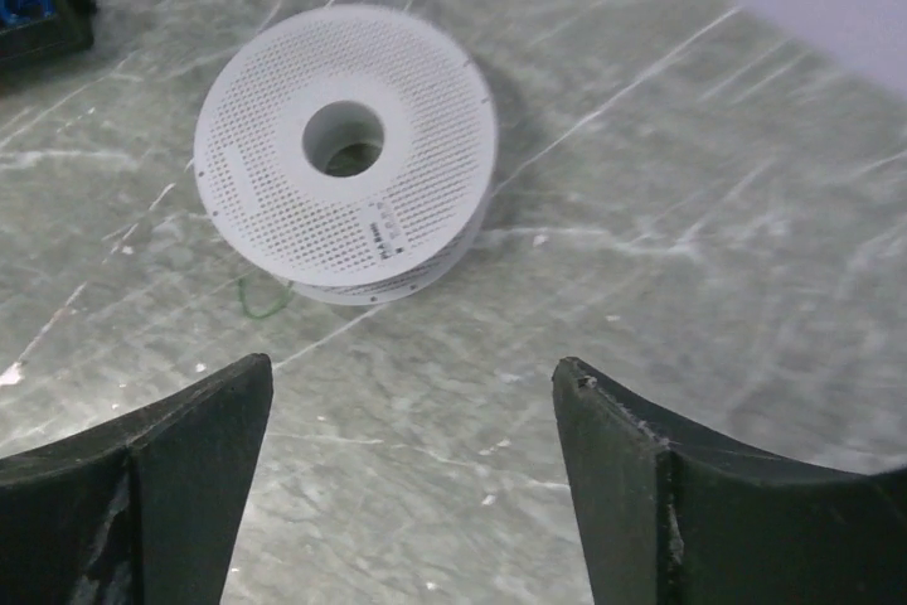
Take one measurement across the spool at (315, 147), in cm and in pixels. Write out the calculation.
True size: about 19.9 cm
Edges: (196, 127), (491, 178)
Size in the image = sqrt((491 - 196)^2 + (178 - 127)^2) = 299 px
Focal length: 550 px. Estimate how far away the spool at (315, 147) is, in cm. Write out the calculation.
Distance = focal length * true size / size in the image = 550 * 19.9 / 299 = 36.6 cm
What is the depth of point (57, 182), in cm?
43.7
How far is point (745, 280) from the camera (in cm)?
39.2
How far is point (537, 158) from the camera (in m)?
0.419
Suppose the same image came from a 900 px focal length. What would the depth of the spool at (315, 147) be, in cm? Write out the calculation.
Distance = focal length * true size / size in the image = 900 * 19.9 / 299 = 59.9 cm
